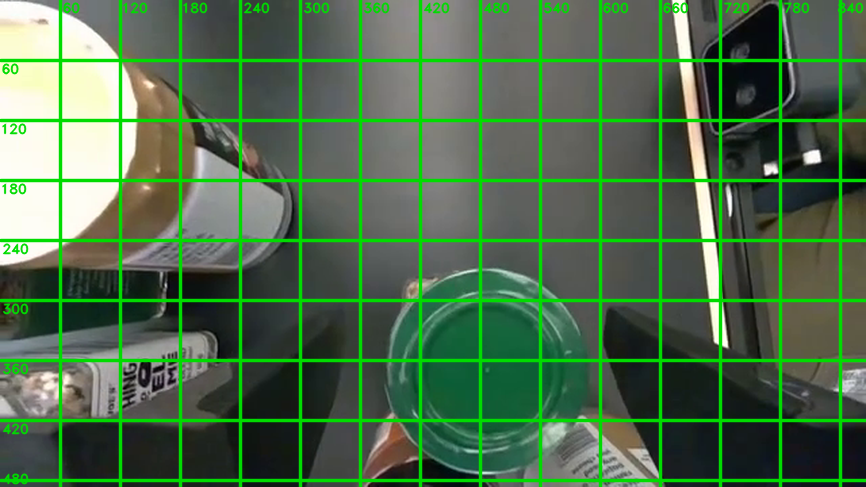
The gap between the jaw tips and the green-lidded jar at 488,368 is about 21 mm.
